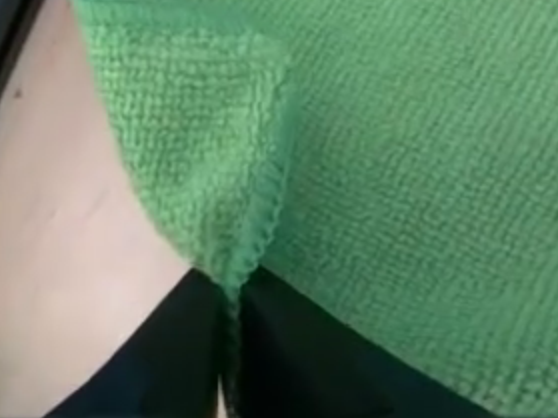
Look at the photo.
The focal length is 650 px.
[request] Give the depth of the point at (275, 25) relative to the camera. Use cm. No need to be exact.
[reply] Around 13 centimetres
[request] Need the closer of the point at (481, 45) and the point at (175, 265) to the camera.
[reply] The point at (481, 45)
[request] Given the point at (359, 87) and the point at (13, 259), return the one farther from the camera.
[reply] The point at (13, 259)
[request] Give me the depth of the point at (217, 91). Use cm. No need to be exact.
[reply] Around 11 centimetres
[request] Is the separation between the point at (211, 275) and the camera under 19 centimetres?
[reply] Yes
